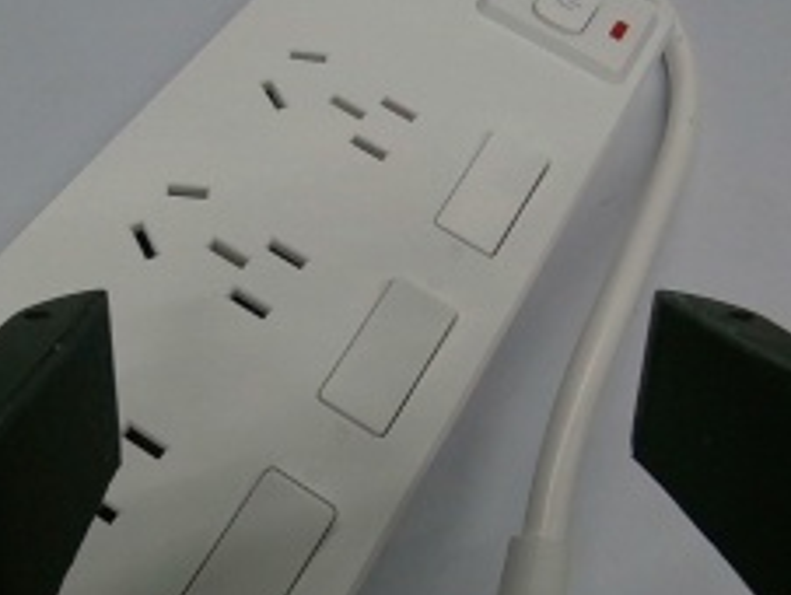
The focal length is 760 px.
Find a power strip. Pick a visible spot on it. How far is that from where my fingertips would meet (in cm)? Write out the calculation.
Where the fingertips would meet: at (394, 383), depth ~ 11.4 cm
Power strip: at (309, 218), depth ~ 14.8 cm
Ahead = object depth - fingertip depth = 14.8 - 11.4 = 3.4 cm
Right of the fingertips ~ -1.3 cm
Down from the fingertips ~ -3.0 cm
Distance = sqrt(ahead**2 + right**2 + down**2) = sqrt(3.4**2 + (-1.3)**2 + (-3.0)**2) = 4.7 cm
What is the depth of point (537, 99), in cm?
16.7
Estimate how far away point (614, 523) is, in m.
0.154
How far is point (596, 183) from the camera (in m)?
0.190
